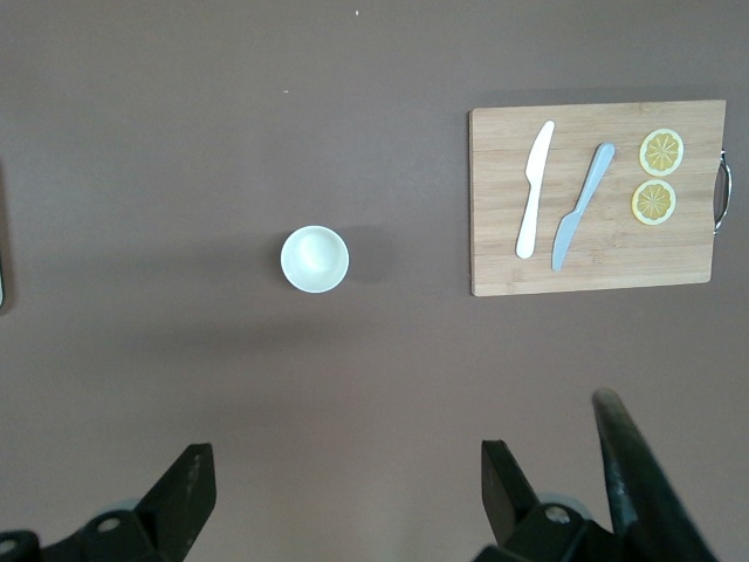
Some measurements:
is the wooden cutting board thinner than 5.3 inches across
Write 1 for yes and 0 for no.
0
